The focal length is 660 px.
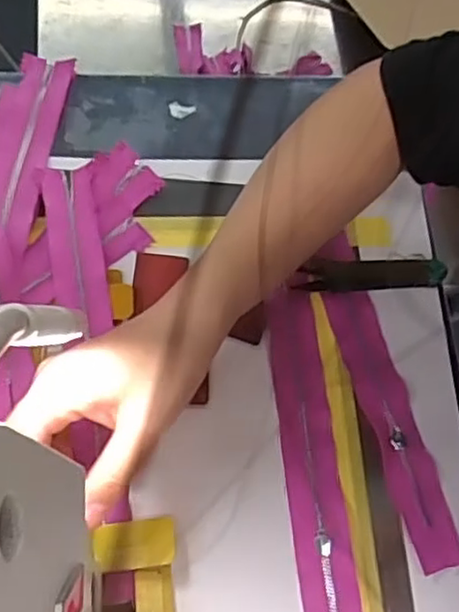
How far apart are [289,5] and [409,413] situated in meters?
0.70

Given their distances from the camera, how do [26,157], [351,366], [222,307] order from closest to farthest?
1. [222,307]
2. [351,366]
3. [26,157]

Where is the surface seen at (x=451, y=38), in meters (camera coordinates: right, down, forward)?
(0.128, -0.153, 0.392)

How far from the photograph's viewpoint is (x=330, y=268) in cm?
44.1

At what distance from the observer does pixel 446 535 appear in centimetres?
37.1

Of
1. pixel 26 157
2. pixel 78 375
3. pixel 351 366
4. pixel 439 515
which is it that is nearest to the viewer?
pixel 78 375

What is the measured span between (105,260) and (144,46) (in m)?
0.55

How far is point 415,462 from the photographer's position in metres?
0.39

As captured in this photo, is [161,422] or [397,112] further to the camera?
[397,112]

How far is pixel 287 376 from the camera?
1.337 feet

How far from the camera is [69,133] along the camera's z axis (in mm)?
487

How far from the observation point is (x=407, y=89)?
1.291 feet

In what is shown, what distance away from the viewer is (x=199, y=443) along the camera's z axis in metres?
0.39

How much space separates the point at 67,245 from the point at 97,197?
40mm

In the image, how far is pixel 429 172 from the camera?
0.43 m

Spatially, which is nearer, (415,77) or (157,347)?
(157,347)

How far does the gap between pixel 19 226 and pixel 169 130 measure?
5.27 inches

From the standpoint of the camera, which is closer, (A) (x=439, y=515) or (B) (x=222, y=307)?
(B) (x=222, y=307)

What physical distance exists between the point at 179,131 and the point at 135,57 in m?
0.45

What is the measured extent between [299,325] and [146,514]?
0.505 feet

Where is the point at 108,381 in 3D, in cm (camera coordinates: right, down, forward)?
(-5.6, 3.5, 30.4)

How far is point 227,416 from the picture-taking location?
1.302ft

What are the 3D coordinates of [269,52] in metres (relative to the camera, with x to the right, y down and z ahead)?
(0.053, -0.326, 0.891)
